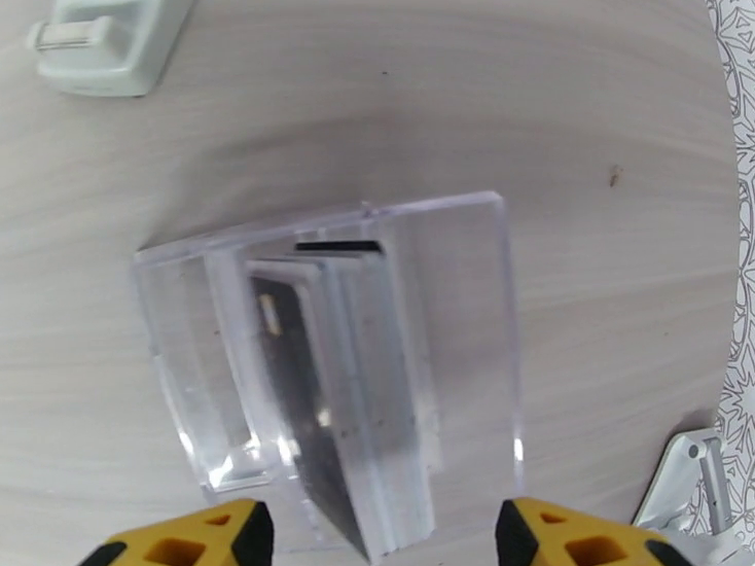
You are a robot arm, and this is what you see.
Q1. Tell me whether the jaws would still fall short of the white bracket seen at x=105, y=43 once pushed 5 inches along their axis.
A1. No.

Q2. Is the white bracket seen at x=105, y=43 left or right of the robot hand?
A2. Left.

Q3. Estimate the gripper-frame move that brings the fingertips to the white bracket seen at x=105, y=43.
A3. Left by 3.5 inches, up by 4.6 inches and forward by 2.2 inches.

